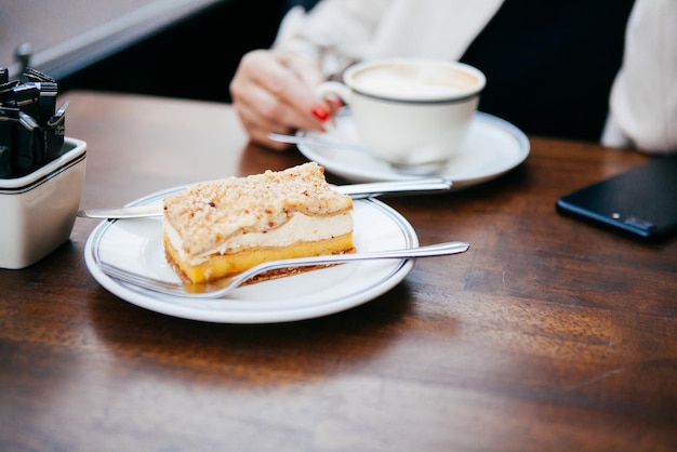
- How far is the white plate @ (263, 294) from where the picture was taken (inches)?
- roughly 19.9 in
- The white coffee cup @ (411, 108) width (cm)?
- roughly 10.5 cm
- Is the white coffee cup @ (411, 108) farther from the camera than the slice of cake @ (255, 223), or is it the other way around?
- the white coffee cup
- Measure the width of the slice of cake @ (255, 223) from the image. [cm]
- roughly 5.3 cm
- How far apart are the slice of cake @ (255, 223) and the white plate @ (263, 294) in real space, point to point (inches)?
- roughly 1.5 in
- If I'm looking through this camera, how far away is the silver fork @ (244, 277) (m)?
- roughly 0.499 m
